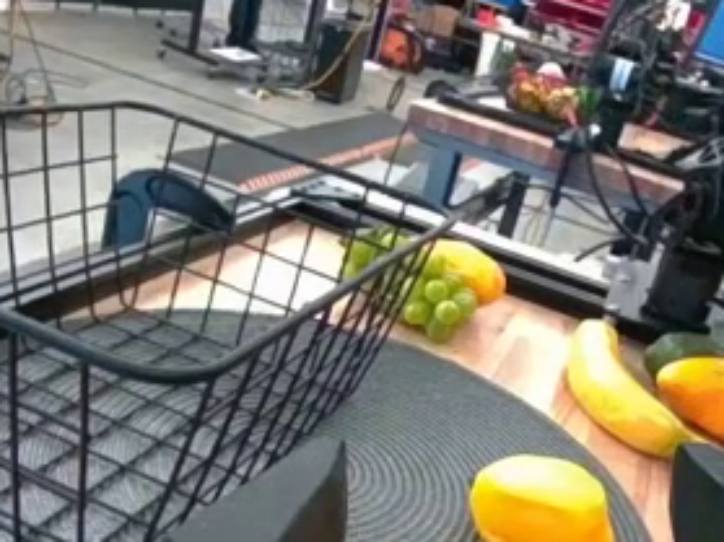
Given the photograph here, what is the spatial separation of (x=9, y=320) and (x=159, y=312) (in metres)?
0.324

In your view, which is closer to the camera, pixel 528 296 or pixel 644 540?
pixel 644 540

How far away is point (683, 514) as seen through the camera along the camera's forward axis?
0.096m

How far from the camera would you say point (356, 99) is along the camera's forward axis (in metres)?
4.764

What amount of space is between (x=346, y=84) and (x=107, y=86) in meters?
1.311

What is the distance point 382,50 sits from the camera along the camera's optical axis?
15.552 ft

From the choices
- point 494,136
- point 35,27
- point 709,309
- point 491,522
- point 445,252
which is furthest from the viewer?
point 35,27

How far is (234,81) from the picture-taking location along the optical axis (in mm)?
4503

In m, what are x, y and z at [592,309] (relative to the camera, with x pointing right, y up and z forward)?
(0.217, -0.037, 0.770)

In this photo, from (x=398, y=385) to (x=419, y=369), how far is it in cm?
3.3

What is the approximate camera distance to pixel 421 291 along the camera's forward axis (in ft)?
2.075

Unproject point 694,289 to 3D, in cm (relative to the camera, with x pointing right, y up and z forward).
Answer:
(30.3, -1.6, 74.0)

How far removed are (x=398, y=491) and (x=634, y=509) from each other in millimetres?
139

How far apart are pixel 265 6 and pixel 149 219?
14.301 feet

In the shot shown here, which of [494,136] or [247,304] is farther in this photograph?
[494,136]

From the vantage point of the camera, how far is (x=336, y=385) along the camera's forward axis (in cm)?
48.6

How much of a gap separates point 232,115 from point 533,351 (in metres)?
3.372

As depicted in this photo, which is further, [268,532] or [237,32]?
[237,32]

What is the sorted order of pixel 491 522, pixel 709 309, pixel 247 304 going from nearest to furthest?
pixel 491 522
pixel 247 304
pixel 709 309

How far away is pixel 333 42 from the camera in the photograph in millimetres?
4704

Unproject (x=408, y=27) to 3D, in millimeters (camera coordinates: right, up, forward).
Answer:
(269, 1310, 4651)

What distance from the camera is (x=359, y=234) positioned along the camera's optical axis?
27.27 inches

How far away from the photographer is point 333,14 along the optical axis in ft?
15.372
